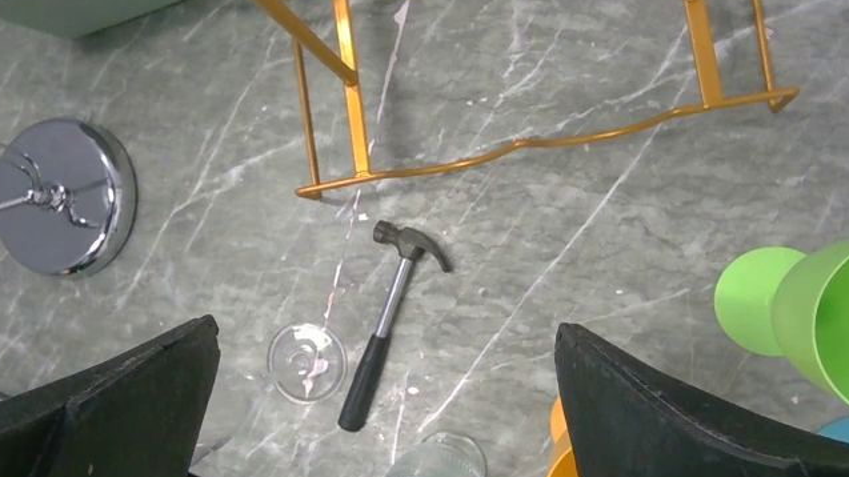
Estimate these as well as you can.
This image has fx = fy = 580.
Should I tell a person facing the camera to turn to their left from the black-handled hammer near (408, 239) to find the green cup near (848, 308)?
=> yes
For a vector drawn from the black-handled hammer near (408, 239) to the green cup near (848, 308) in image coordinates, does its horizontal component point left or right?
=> right
